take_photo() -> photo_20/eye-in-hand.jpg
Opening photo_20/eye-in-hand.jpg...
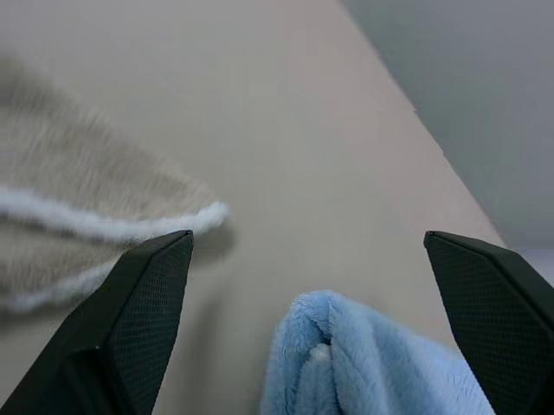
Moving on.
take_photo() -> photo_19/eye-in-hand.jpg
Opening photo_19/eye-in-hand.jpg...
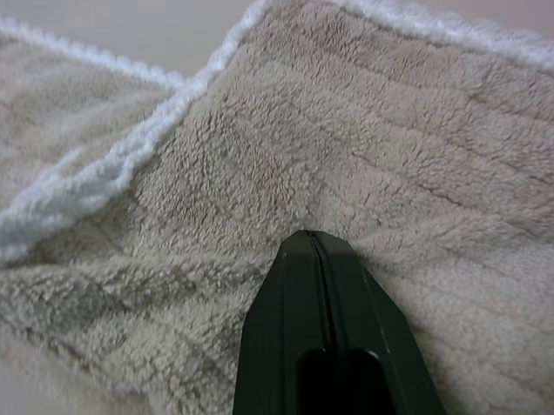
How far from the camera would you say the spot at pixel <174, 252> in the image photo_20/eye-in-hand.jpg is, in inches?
3.5 inches

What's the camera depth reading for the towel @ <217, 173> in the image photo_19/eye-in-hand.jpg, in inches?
3.7 inches

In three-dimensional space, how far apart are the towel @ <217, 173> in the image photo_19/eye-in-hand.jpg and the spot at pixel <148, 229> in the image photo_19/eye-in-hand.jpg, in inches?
0.9 inches

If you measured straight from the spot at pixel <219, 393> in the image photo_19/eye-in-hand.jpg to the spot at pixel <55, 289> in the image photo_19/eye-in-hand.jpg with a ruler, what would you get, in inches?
1.6 inches

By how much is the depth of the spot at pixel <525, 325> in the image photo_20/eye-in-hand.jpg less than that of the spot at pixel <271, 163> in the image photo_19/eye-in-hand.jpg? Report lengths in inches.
1.3 inches

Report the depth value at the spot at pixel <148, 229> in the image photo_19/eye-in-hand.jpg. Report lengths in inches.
3.4 inches

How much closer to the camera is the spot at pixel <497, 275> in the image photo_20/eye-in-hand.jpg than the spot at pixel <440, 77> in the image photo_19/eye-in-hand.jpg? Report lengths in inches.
1.0 inches

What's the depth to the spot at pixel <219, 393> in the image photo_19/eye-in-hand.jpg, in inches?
2.8 inches

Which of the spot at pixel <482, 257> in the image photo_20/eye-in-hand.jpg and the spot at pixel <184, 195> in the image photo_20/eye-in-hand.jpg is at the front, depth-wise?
The spot at pixel <482, 257> in the image photo_20/eye-in-hand.jpg

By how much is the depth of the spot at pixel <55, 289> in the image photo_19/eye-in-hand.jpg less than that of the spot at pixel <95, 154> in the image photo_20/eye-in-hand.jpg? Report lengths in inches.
2.2 inches

